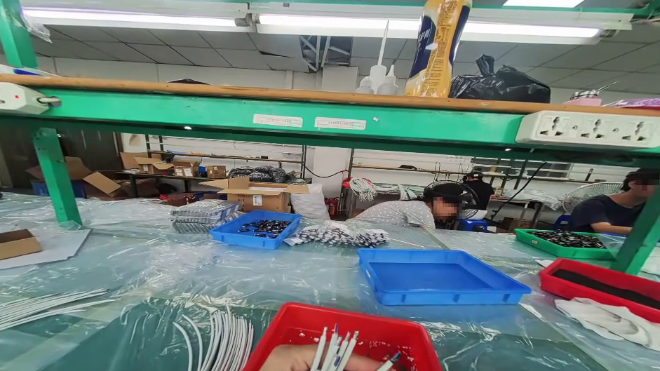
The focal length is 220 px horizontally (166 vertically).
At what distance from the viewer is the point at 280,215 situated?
104.1cm

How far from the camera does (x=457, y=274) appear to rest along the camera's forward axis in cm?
62.5

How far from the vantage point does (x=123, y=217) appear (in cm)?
92.2

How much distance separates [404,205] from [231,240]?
89.5 cm

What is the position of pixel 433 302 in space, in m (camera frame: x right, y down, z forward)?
(0.239, 0.358, 0.465)

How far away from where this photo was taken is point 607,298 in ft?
1.621

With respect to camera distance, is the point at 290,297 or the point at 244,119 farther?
the point at 290,297

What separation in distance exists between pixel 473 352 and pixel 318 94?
1.982 ft

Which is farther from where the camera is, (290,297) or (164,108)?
(290,297)

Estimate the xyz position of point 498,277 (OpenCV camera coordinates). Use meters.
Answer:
(0.465, 0.337, 0.569)

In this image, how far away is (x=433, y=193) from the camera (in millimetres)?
1265

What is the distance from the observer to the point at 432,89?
34.4cm

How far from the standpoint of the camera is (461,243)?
36.23 inches

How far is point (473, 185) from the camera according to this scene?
2.607 meters

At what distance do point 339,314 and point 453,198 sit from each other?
3.550 ft

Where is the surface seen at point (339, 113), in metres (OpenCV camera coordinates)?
(0.013, -0.138, 0.344)

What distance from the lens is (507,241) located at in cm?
99.0

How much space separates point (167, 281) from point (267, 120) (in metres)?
0.522

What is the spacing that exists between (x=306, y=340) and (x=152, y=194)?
4240mm

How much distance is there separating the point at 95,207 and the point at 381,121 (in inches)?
51.73
